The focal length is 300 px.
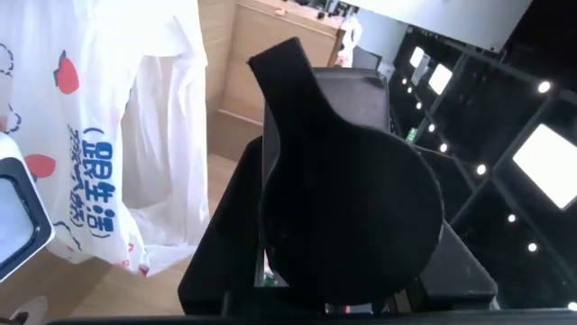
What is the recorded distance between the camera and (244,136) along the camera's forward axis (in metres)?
0.829

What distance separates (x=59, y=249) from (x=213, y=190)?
1.437 feet

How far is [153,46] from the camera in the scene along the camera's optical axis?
0.327 m

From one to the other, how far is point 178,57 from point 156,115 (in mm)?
81

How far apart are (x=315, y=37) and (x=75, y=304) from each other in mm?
709

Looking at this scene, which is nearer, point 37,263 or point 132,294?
point 37,263

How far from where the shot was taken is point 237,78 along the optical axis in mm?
781

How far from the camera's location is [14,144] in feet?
0.706

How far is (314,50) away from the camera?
2.381 feet

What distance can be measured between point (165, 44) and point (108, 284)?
414 mm

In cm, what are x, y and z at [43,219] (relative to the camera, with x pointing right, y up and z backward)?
(-20.9, -5.0, -25.1)

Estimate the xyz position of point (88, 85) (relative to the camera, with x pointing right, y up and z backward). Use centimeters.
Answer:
(-14.8, 5.6, -21.8)

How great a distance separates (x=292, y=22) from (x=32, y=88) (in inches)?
23.54

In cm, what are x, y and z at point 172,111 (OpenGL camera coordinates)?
(-15.1, 6.5, -38.8)

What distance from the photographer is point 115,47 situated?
223 mm

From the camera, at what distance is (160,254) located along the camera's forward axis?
385 mm

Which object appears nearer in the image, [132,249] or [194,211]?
[132,249]

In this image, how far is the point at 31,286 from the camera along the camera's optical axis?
361 millimetres

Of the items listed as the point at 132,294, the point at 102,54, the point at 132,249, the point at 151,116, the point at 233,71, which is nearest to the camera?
the point at 102,54

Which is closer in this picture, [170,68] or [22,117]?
[22,117]

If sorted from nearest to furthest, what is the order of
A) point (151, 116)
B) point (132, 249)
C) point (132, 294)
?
point (132, 249) → point (151, 116) → point (132, 294)

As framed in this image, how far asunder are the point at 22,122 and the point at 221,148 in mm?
623

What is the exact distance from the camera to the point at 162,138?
0.399m
